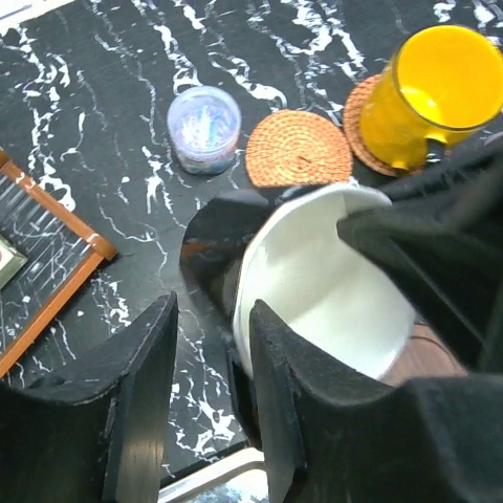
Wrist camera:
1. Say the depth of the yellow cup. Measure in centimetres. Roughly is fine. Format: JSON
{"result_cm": 36}
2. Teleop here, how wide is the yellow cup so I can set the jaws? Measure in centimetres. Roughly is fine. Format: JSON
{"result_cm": 8}
